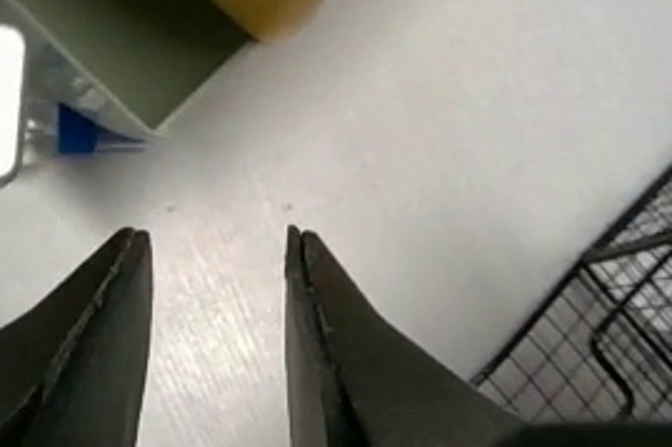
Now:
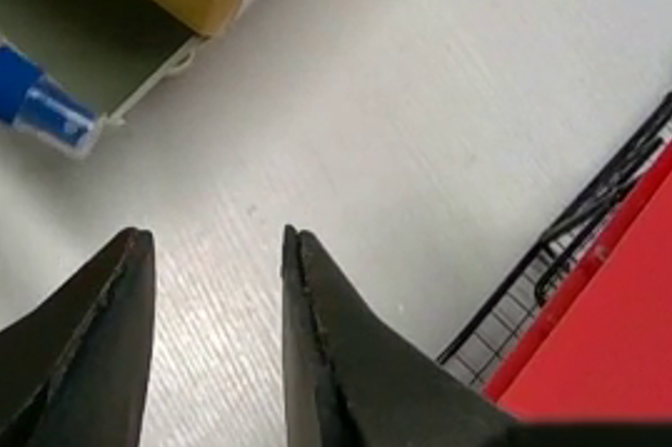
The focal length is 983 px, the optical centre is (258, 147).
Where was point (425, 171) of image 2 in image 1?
[470, 177]
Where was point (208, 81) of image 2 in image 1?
[249, 66]
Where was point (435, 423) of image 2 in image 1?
on the gripper
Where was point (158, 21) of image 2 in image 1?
[209, 15]
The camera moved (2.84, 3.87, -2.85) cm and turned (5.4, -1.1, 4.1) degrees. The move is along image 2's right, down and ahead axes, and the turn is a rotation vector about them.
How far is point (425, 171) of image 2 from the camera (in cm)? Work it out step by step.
Match in image 1: (470, 177)
Lens distortion: small
Corrected for the turn = (470, 177) rotated by (-5.4, 1.1, -4.1) degrees = (496, 254)
Parallax in y = 254 - 171 = 83 px
Pixels from centre = 254 - 147 = 107 px
Depth = (focal length × move down - pixels from centre × move ahead) / parallax = (983 × 3.87 - 107 × (-2.85)) / 83 = (3804.21 - (-304.95)) / 83 = 4109.16 / 83 = 49.5 cm
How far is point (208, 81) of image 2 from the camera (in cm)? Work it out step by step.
Match in image 1: (249, 66)
Lens distortion: small
Corrected for the turn = (249, 66) rotated by (-5.4, 1.1, -4.1) degrees = (265, 159)
Parallax in y = 159 - 81 = 78 px
Pixels from centre = 159 - 147 = 12 px
Depth = (focal length × move down - pixels from centre × move ahead) / parallax = (983 × 3.87 - 12 × (-2.85)) / 78 = (3804.21 - (-34.2)) / 78 = 3838.41 / 78 = 49.2 cm
